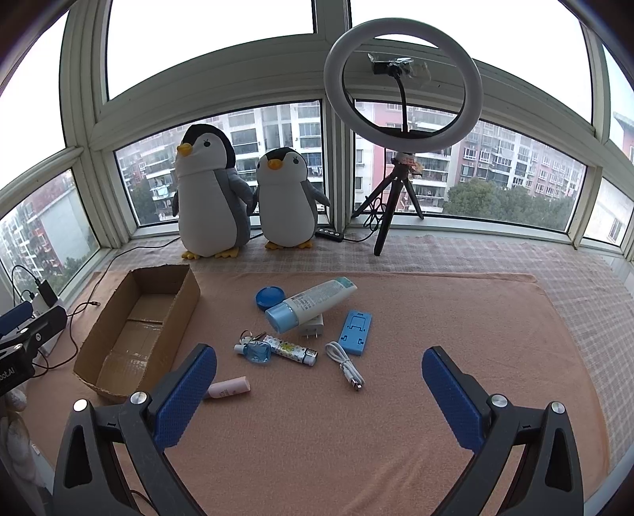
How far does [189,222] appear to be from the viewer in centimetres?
48.0

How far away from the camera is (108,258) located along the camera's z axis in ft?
1.88

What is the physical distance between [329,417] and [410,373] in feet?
0.40

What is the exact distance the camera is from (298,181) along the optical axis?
0.46m

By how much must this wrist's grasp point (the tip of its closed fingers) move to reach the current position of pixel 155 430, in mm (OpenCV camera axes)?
(-53, 12, -76)

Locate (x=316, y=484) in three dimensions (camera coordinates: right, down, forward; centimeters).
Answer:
(-0.2, 22.6, 19.6)

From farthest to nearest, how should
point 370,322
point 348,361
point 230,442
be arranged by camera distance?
point 370,322 > point 348,361 > point 230,442

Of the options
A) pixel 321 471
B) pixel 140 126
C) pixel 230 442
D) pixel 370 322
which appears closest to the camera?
pixel 321 471

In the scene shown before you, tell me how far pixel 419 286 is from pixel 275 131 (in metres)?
0.46

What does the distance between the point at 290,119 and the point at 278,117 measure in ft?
0.10

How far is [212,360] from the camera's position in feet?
0.33

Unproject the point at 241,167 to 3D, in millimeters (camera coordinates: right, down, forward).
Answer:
(-191, -269, 546)

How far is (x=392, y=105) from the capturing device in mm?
416

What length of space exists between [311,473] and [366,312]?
0.26 metres

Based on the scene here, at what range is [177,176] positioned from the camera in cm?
44.1

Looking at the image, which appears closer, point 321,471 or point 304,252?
point 321,471

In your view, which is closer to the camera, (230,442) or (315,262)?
(230,442)

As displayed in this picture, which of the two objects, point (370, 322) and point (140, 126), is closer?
point (370, 322)

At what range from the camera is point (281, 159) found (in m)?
0.43

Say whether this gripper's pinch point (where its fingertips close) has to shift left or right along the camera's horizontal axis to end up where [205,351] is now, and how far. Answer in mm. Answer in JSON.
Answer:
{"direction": "left", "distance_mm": 50}

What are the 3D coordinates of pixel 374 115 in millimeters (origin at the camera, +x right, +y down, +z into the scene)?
(120, -344, 435)

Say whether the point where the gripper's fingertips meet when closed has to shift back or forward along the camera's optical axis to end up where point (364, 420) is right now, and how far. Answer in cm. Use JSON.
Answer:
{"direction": "forward", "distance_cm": 12.4}

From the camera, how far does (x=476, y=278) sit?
432 millimetres

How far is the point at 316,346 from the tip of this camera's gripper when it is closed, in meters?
0.22

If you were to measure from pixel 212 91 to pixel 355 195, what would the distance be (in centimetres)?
42.1

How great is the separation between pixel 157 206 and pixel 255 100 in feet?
1.49

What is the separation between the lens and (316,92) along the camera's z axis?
400 millimetres
